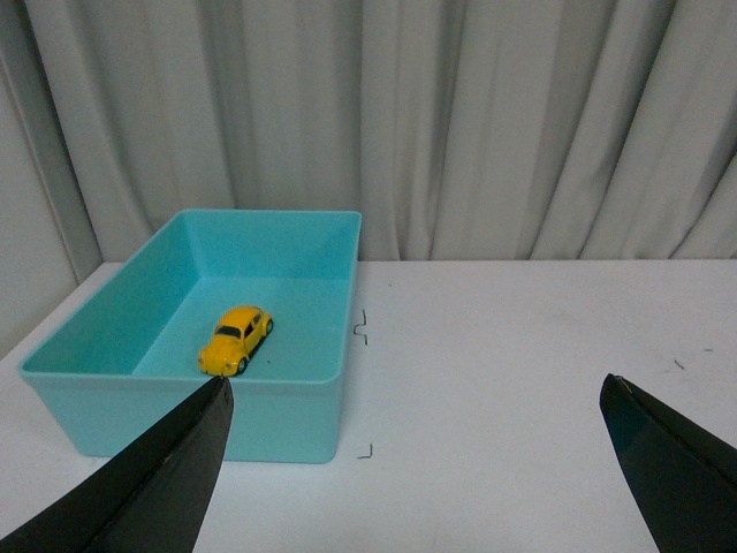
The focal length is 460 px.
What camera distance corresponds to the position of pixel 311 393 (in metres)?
0.329

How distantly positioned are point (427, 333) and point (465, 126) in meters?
0.253

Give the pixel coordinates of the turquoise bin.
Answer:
(294, 408)

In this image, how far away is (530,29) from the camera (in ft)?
1.648

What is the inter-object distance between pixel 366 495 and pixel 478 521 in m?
0.087

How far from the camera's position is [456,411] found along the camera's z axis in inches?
17.37

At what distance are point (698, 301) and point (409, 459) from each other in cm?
50.3

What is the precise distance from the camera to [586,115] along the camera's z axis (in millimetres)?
548

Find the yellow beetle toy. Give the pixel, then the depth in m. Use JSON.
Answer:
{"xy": [236, 339], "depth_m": 0.449}

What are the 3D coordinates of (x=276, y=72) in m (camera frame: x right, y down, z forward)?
(-0.105, -0.243, 0.527)

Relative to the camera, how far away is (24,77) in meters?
0.519

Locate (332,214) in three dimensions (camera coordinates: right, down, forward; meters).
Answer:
(-0.045, -0.085, 0.576)

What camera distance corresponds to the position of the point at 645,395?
0.090 meters

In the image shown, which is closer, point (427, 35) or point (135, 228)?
point (427, 35)

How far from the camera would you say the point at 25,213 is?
0.538 m

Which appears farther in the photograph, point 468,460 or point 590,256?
point 590,256

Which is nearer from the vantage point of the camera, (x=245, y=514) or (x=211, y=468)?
(x=211, y=468)

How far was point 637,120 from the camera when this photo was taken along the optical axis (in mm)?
544

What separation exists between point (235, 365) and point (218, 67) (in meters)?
0.349
